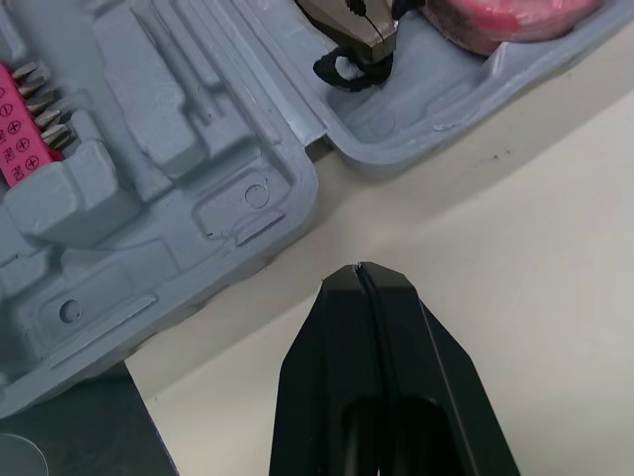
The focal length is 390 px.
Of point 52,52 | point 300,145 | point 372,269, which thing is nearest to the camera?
point 372,269

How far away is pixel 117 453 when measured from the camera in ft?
0.742

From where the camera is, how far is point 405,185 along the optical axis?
12.8 cm

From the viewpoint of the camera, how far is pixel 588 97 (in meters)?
0.126

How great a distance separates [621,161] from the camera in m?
0.122

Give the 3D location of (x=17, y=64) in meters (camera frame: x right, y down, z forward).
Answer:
(-0.106, -0.061, 0.138)

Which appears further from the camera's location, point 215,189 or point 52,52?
point 52,52

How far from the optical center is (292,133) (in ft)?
0.375

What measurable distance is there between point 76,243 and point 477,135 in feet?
0.442

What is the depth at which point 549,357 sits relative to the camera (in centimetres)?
11.2

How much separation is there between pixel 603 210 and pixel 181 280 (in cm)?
12.8

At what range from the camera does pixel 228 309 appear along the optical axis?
0.126 meters

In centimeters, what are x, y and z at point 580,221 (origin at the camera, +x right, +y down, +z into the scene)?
(8.2, -0.5, 12.0)

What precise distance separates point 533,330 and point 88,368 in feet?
0.418

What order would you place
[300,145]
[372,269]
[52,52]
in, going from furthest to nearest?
[52,52] > [300,145] > [372,269]

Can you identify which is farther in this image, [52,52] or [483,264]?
[52,52]

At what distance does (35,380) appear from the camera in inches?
4.14

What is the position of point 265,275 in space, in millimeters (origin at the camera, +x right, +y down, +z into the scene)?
(-16, 12, 127)

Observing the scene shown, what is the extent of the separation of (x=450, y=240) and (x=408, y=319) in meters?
0.062

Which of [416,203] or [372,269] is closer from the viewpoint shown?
[372,269]

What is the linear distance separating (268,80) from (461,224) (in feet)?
0.247

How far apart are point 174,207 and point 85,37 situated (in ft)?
0.255

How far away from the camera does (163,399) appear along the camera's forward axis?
122 mm
